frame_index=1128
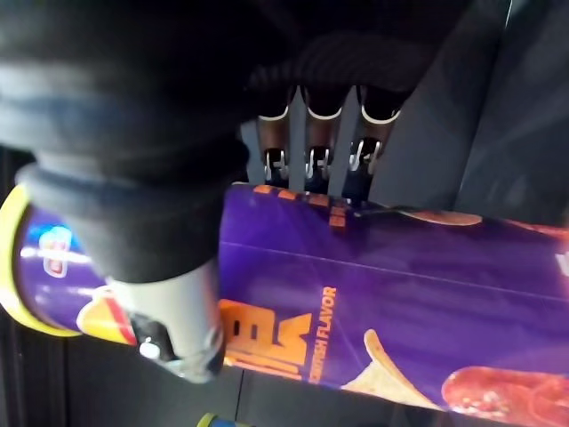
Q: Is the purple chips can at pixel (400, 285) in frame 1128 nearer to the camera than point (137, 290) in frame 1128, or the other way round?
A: point (137, 290) in frame 1128
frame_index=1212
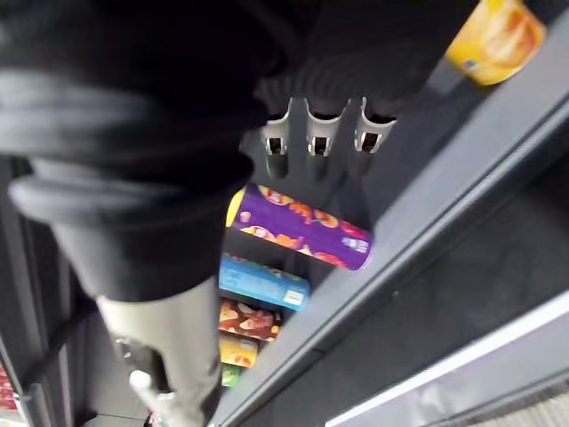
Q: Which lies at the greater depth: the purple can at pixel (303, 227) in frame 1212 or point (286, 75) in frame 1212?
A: purple can at pixel (303, 227) in frame 1212
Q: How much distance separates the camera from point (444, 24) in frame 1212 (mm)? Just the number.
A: 59
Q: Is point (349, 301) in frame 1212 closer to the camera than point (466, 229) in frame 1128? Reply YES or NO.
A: NO
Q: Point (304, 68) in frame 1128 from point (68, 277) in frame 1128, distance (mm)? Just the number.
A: 104
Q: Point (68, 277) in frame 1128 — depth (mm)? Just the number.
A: 96
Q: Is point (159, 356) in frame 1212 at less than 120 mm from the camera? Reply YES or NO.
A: YES
